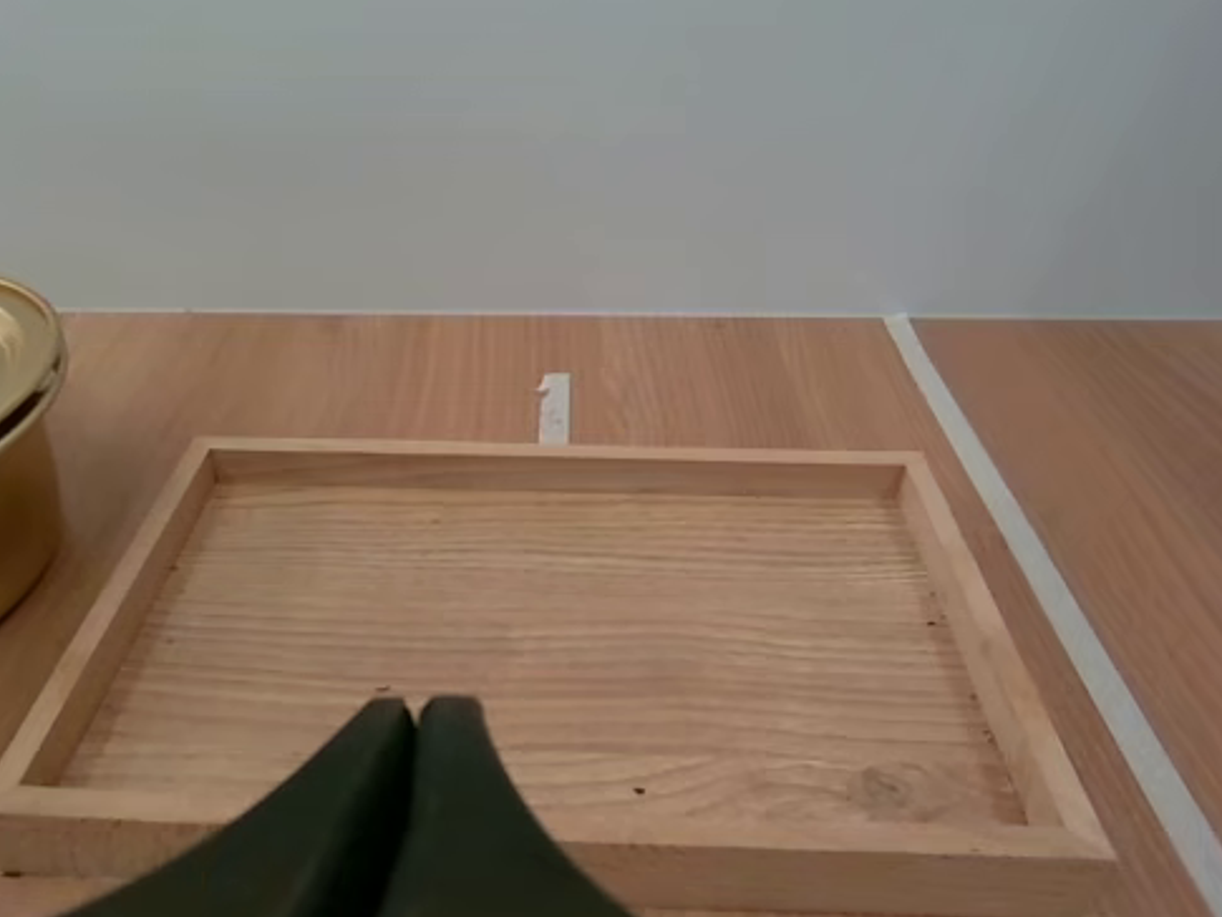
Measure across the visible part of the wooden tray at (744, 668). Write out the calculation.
Physical span ≈ 26.1 cm
Edges: (67, 653), (1034, 689)
Span in pixels = √((1034 − 67)² + (689 − 653)²) = 968 px
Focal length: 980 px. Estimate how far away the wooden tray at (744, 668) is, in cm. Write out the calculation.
Distance = focal length × physical span ÷ span in pixels = 980 × 26.1 ÷ 968 = 26.4 cm
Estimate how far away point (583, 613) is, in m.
0.301
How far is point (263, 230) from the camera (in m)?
0.465
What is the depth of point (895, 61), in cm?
40.7
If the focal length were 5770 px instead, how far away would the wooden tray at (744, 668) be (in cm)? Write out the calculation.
Distance = focal length × physical span ÷ span in pixels = 5770 × 26.1 ÷ 968 = 155.6 cm
